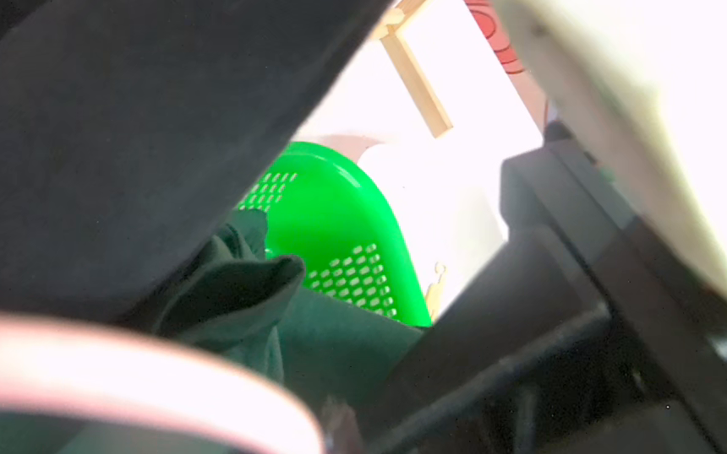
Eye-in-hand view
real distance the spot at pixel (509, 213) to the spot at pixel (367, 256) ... 0.30 metres
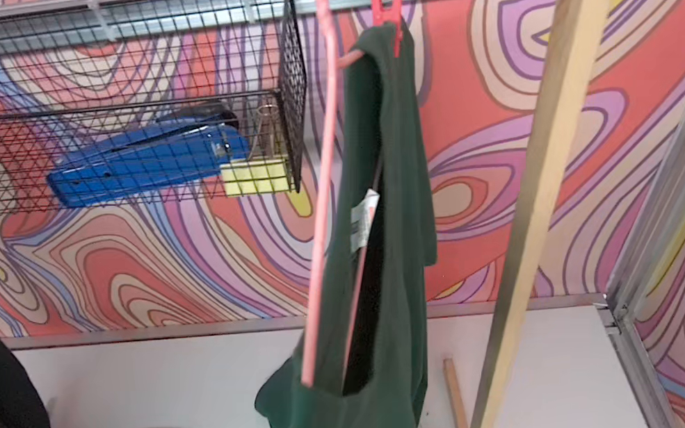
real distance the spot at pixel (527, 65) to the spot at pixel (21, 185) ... 0.62 metres
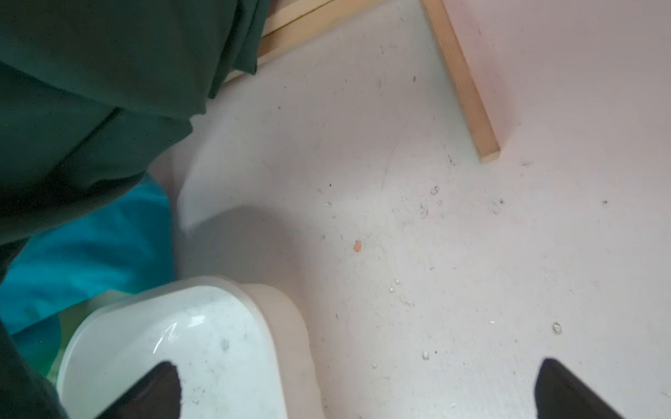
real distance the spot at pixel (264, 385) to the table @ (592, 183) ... 0.25 metres
